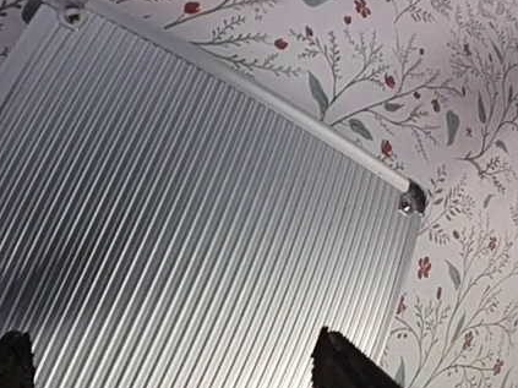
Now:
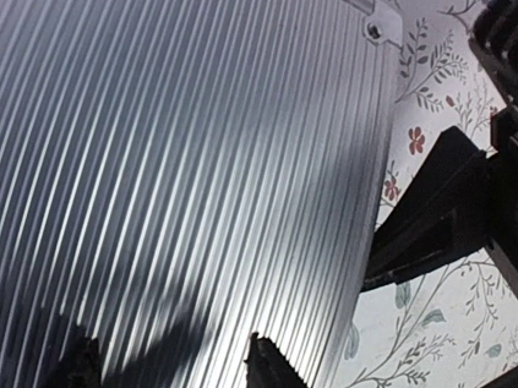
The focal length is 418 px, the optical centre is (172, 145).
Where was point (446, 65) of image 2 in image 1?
[457, 204]
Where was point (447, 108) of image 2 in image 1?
[453, 240]
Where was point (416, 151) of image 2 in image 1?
[423, 276]
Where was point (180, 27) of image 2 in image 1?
[285, 209]
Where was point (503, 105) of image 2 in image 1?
[502, 235]
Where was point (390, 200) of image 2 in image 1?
[397, 314]
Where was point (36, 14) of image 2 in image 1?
[198, 193]
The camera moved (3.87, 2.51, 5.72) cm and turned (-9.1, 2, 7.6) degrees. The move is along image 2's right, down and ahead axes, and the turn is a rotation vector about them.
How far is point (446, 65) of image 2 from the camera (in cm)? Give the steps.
Same point in image 1: (457, 204)
Lens distortion: too large to triangulate
Depth ~ 23.2 cm
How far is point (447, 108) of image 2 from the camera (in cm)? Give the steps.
Same point in image 1: (453, 240)
Lens distortion: too large to triangulate
Depth ~ 22.8 cm
